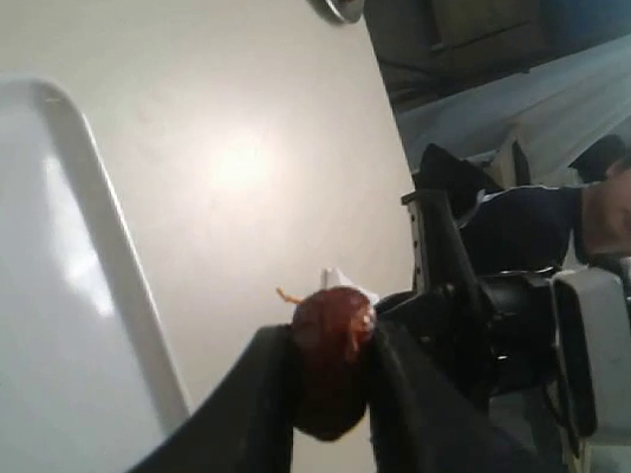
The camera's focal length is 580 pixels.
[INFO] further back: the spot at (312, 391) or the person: The person
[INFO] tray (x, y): (15, 309)
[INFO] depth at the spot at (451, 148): 2050 millimeters
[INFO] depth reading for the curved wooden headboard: Not in frame
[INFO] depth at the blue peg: Blue peg not found
